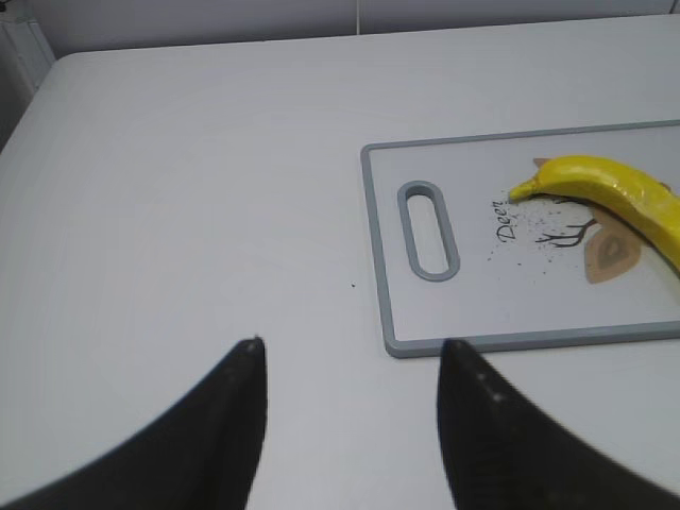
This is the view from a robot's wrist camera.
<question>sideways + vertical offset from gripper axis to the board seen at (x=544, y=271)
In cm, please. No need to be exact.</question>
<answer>The gripper should go 15 centimeters to the right and 9 centimeters down.</answer>
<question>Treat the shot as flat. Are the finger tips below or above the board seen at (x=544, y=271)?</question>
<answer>In the shot, the finger tips are below the board seen at (x=544, y=271).</answer>
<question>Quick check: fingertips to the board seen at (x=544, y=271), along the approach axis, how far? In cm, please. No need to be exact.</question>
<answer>It's 26 centimeters.</answer>
